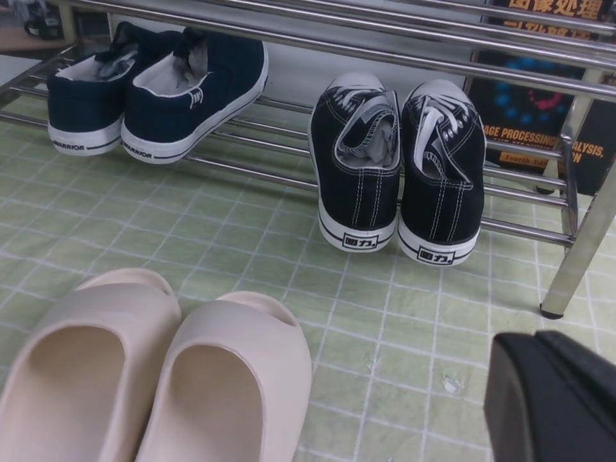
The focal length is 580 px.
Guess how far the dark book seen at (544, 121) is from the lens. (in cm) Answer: 68.8 cm
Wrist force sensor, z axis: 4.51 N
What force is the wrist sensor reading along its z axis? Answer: The wrist sensor reads 4.51 N along its z axis.
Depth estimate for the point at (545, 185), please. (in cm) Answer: 65.7 cm
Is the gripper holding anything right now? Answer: No, nothing can be seen in the gripper.
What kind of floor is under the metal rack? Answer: It is a greenish tiled floor with some worn marks on it.
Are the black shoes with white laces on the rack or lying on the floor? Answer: On the rack
